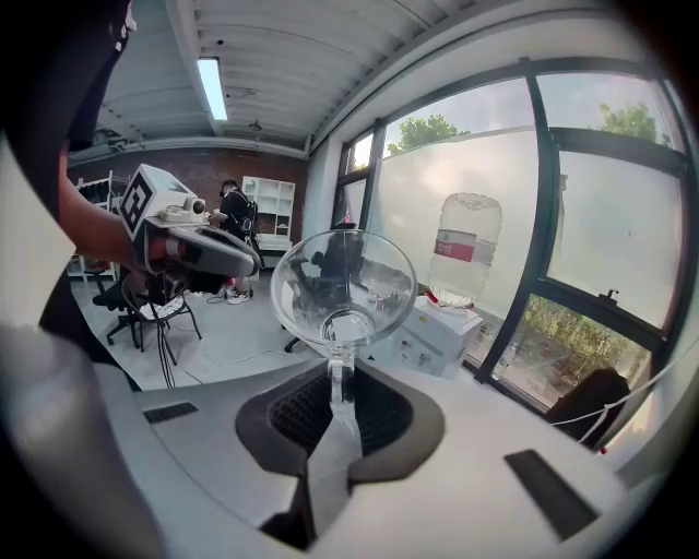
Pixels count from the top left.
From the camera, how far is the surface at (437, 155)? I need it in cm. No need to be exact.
115 cm
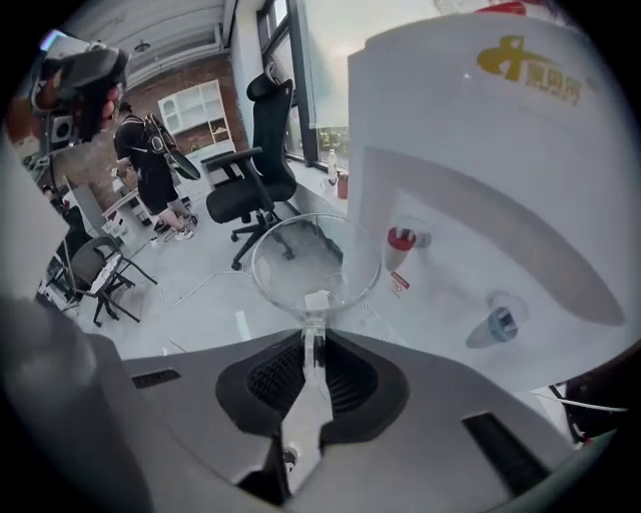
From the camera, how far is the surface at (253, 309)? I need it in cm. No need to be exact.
79 cm
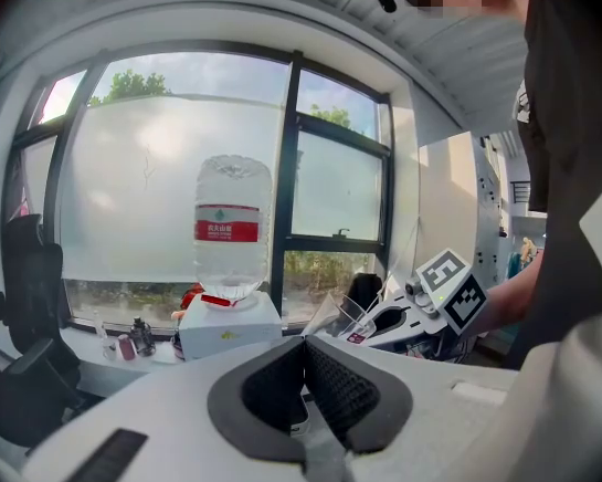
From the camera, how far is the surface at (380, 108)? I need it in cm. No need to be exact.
139 cm
